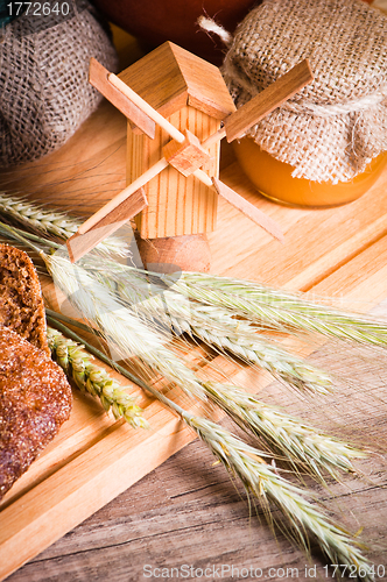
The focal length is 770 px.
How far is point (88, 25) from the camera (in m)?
0.471
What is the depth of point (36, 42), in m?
0.442
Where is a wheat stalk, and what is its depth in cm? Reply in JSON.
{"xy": [211, 328], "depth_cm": 37.6}
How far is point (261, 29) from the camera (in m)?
0.399
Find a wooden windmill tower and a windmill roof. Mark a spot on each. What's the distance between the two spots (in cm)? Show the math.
Wooden windmill tower: at (177, 149), depth ≈ 34.1 cm
Windmill roof: at (178, 82), depth ≈ 34.1 cm
Difference in the image plane ≈ 3.0 cm
Depth difference = 34.1 - 34.1 = 0.0 cm
Distance = sqrt(difference in the image plane^2 + depth difference^2) = sqrt(3.0^2 + 0.0^2) = 3.0 cm
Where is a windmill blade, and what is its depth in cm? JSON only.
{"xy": [267, 100], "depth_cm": 33.2}
